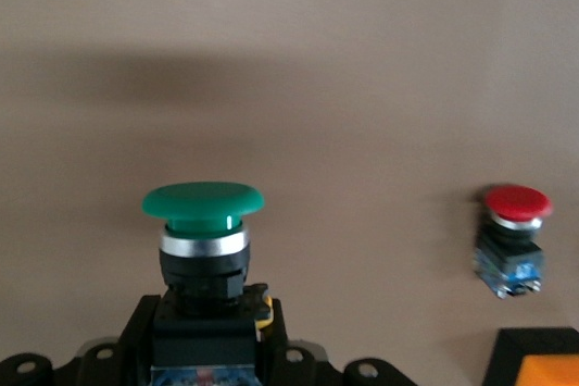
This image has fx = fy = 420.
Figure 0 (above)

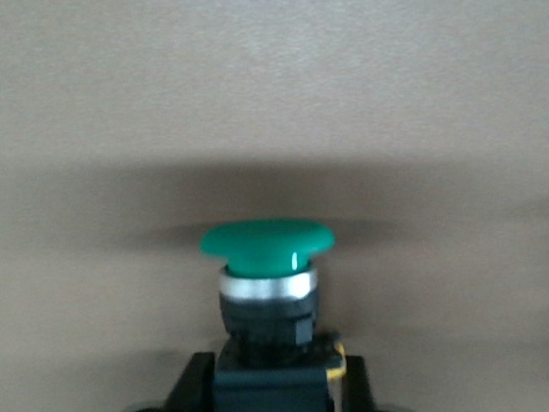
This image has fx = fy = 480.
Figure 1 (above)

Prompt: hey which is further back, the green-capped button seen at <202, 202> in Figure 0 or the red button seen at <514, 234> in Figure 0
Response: red button

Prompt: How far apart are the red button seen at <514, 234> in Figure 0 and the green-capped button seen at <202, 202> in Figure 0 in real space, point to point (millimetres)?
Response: 257

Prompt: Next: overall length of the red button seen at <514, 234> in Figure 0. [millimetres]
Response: 85

